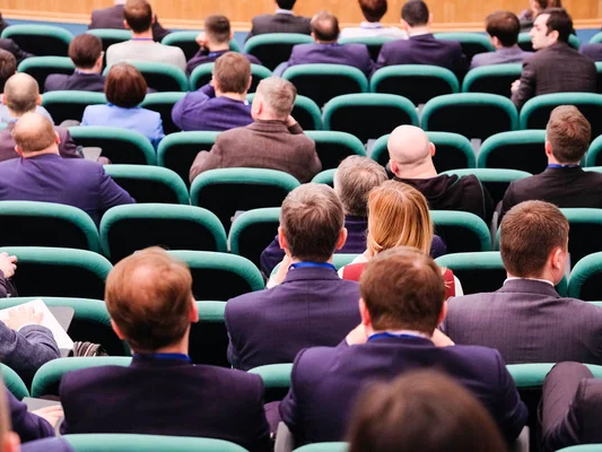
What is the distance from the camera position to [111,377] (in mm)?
4624

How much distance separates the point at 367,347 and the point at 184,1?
1359 cm

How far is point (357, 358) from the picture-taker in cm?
472

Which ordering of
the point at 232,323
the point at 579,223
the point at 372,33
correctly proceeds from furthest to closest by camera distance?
the point at 372,33, the point at 579,223, the point at 232,323

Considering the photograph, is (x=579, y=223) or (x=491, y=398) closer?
(x=491, y=398)

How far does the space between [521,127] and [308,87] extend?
6.13 feet

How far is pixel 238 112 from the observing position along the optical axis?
10.5 m

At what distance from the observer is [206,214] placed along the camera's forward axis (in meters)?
7.33

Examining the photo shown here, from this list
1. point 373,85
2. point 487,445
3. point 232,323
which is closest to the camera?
point 487,445

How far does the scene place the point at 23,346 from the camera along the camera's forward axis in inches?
219

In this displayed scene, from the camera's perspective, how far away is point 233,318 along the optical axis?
5.64 meters

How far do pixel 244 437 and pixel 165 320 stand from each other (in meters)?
0.38

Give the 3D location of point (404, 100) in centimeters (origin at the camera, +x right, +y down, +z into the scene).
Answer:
(60, -72, 1027)

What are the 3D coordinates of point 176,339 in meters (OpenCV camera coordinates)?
(-0.33, 0.30, 4.80)

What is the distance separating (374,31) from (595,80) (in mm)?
2841

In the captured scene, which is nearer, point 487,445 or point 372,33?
point 487,445

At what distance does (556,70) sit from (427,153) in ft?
12.0

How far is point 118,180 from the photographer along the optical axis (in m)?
8.55

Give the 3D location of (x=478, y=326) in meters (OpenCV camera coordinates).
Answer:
(0.55, 0.31, 5.60)

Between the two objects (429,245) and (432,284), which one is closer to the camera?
(432,284)

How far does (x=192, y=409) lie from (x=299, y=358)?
373mm

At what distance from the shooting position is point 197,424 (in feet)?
15.0

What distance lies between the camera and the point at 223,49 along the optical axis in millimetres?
12946
